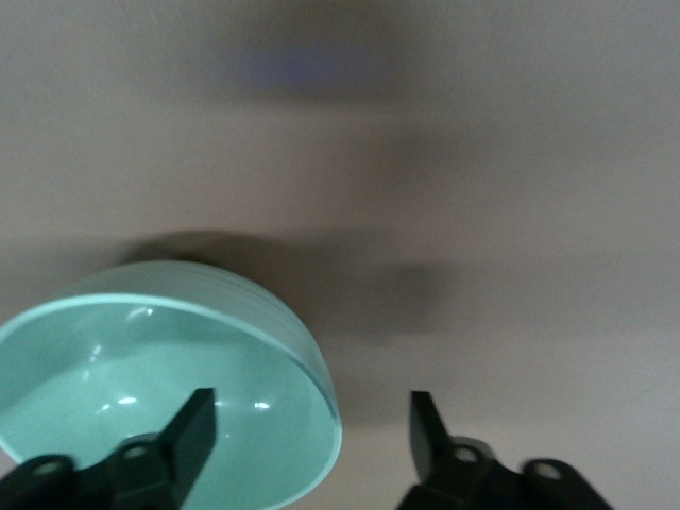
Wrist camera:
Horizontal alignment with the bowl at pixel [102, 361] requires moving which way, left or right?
Left.
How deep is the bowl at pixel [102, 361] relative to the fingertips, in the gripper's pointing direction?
27 millimetres.
